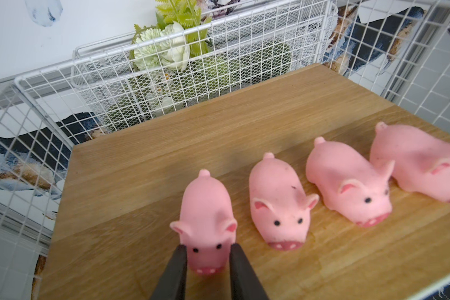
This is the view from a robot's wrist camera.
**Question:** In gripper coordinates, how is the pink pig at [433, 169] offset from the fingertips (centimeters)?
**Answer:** The gripper-frame move from the fingertips to the pink pig at [433, 169] is 11.5 cm right, 3.4 cm up and 2.0 cm forward.

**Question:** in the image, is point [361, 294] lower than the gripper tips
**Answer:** Yes.

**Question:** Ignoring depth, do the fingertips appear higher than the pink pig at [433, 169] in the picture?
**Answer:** No.

